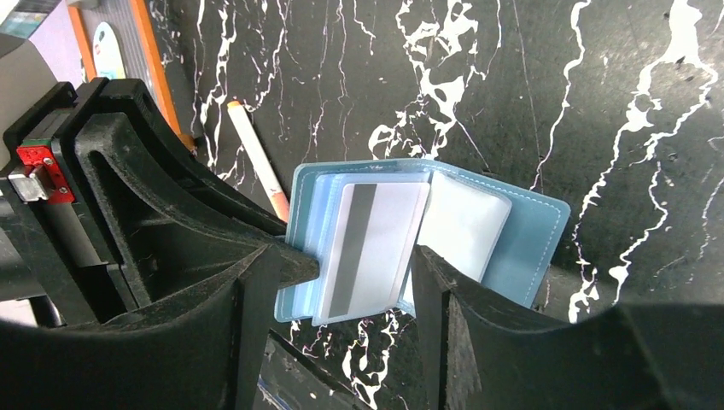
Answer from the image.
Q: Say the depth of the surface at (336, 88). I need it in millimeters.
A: 255
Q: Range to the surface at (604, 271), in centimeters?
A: 17.4
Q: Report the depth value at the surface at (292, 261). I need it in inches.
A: 7.3
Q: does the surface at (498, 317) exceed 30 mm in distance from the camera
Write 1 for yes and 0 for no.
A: 1
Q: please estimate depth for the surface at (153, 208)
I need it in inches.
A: 5.4
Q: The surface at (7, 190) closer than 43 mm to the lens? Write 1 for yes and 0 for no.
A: 0
